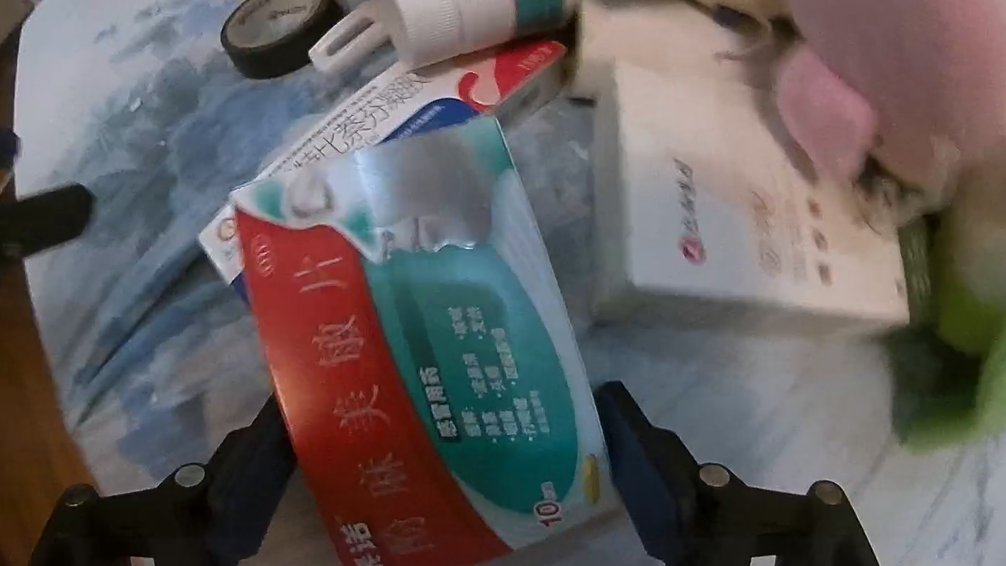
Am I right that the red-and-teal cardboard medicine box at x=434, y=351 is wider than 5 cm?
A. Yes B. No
A. Yes
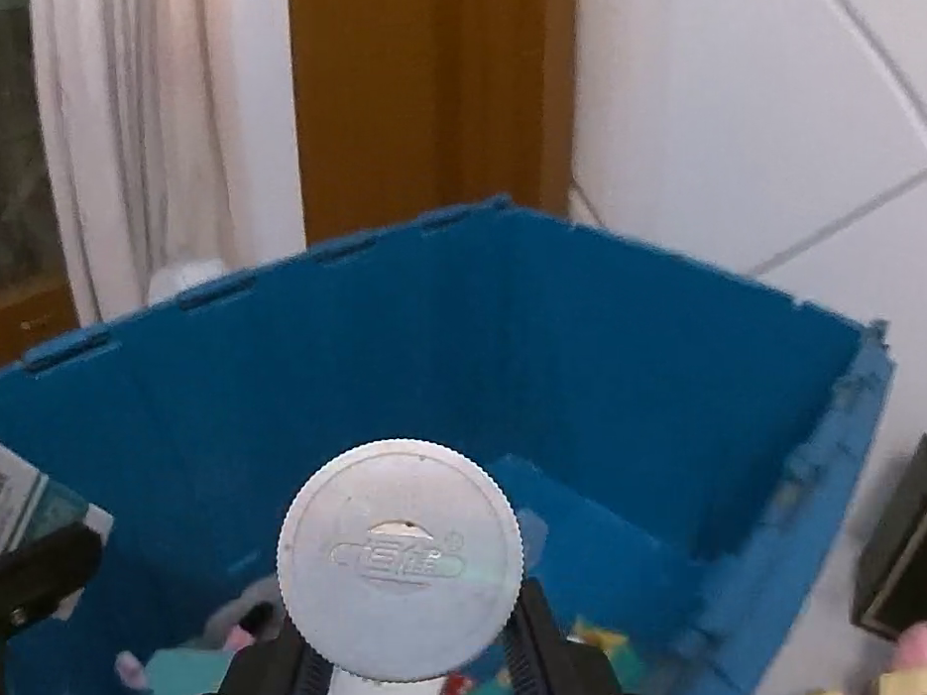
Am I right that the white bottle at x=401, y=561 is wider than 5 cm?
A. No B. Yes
A. No
